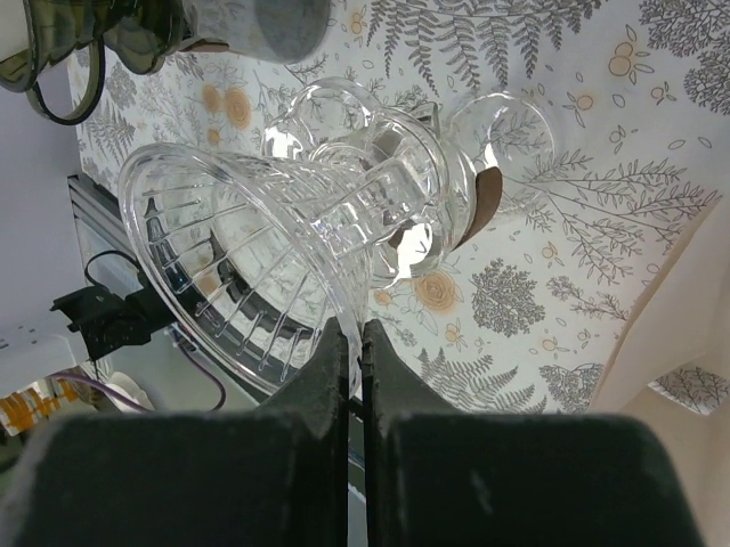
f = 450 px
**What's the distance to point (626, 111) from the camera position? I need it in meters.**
0.247 m

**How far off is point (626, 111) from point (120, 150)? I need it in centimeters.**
60.8 cm

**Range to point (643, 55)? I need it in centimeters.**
23.4 cm

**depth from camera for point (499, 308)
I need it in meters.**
0.344 m

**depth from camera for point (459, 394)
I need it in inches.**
15.8 in

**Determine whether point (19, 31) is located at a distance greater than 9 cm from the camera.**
Yes

